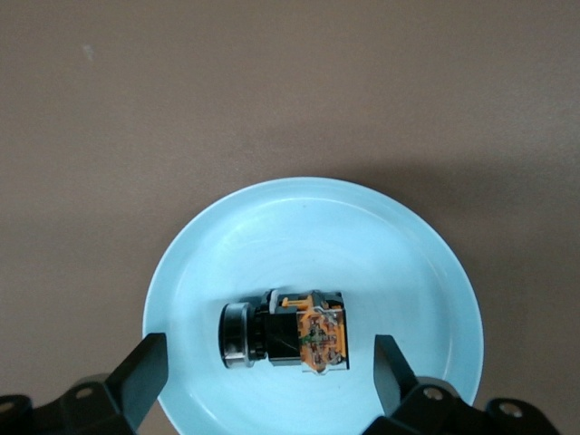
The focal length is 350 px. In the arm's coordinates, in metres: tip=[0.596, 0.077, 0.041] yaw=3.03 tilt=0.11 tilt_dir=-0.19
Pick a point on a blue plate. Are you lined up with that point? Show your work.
Blue plate: pixel (293, 235)
Where the gripper would land: (276, 339)
Error right in the image ≈ 0.007 m
Error up in the image ≈ 0.051 m
Image right, in the arm's axes = (cos(yaw), sin(yaw)) = (cos(3.03), sin(3.03)) = (-0.994, 0.111)
Image up, in the arm's axes = (-sin(yaw), cos(yaw)) = (-0.111, -0.994)
Move = error right · image right + error up · image up = 0.007 · (-0.994, 0.111) + 0.051 · (-0.111, -0.994) = (-0.013, -0.050) m
New position = tip + move = (0.596, 0.077) + (-0.013, -0.050) = (0.583, 0.027) m
Distance to move = √((-0.013)² + (-0.050)²) = 0.052 m
Lined up (within 0.02 m)? 0.052 ≥ 0.02, so no
